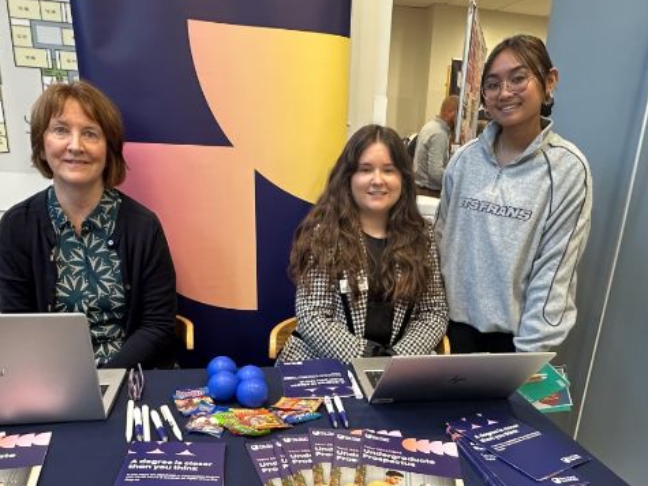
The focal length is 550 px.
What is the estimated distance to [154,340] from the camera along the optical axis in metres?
1.71

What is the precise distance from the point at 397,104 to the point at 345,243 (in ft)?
19.1

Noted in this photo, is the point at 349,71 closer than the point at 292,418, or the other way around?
the point at 292,418

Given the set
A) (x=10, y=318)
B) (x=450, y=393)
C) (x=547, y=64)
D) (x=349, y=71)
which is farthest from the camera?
(x=349, y=71)

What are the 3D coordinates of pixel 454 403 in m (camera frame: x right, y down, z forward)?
(0.28, 0.35, 1.12)

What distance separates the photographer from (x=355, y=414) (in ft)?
3.49

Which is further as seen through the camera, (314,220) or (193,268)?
(193,268)

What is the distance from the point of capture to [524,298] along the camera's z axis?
166 cm

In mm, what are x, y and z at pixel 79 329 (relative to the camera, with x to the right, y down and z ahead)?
(-392, 150, 911)

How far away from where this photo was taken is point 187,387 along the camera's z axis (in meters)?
1.20

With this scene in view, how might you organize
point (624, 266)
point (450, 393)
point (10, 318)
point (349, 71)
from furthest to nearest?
point (349, 71)
point (624, 266)
point (450, 393)
point (10, 318)

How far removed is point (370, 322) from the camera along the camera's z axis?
167 centimetres

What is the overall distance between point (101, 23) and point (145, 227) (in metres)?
0.67

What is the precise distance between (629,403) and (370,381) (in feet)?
3.92

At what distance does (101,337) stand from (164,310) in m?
0.20

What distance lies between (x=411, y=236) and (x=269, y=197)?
661mm

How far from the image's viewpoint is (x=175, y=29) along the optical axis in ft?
6.50

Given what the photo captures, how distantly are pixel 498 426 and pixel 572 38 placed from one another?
1.64 m

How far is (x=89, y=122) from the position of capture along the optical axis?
169 centimetres

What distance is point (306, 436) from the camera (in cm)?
97

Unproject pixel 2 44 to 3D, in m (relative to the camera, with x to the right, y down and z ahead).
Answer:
(-1.08, -0.64, 2.10)

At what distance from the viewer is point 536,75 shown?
5.06 feet
